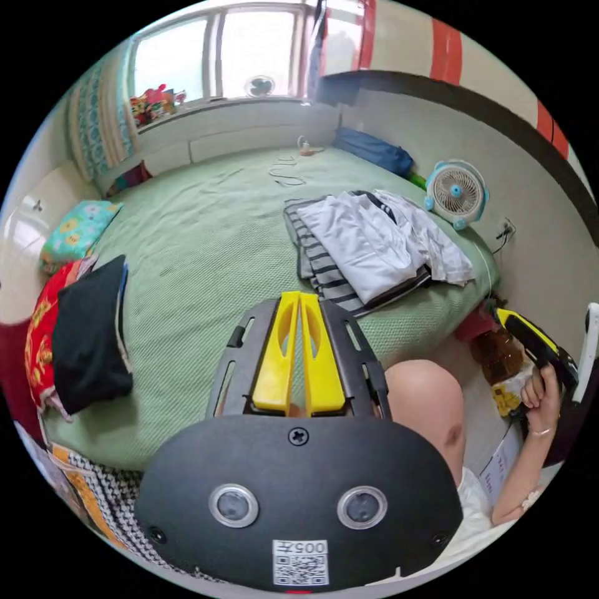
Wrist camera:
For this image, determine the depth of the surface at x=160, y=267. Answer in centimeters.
43.8cm
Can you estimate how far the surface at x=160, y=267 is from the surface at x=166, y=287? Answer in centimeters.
9.8cm
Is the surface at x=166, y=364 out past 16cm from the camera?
Yes
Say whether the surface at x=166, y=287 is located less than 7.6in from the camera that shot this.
No
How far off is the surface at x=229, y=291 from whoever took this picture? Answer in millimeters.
418mm
